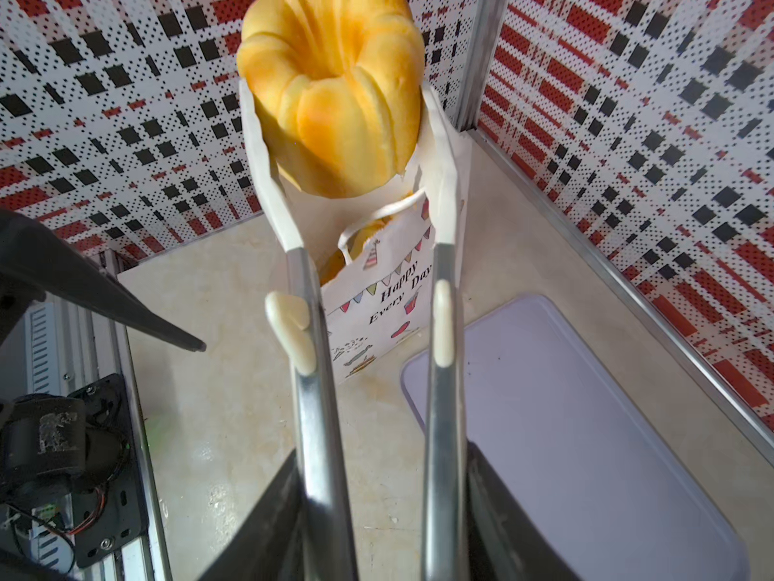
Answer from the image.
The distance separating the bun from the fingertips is 12 centimeters.
